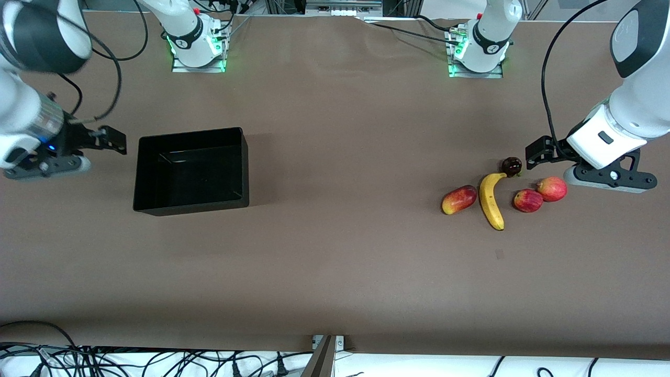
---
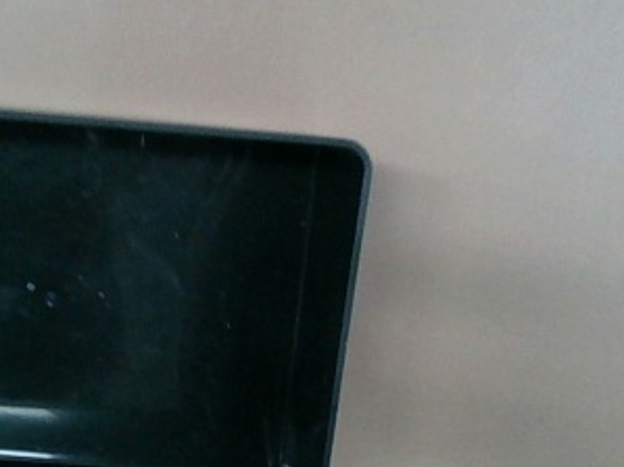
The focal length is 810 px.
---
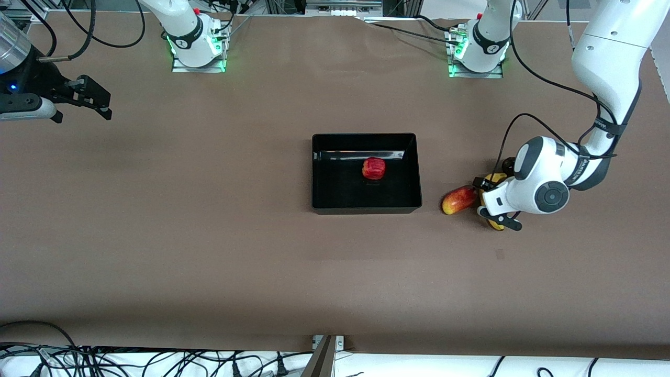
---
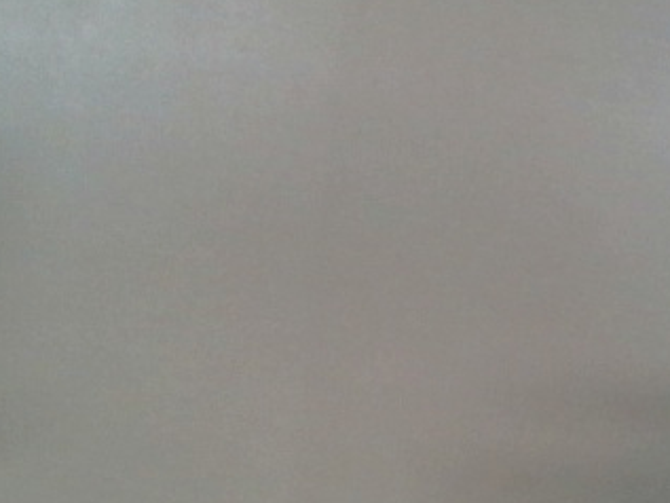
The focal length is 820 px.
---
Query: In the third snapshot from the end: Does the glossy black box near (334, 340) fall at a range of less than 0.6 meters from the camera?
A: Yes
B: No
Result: A
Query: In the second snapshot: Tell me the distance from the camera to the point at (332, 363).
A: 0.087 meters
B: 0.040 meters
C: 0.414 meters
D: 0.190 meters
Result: C
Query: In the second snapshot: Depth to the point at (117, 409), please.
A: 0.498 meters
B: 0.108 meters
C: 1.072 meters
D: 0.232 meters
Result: A
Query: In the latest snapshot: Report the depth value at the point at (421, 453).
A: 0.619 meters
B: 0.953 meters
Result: A
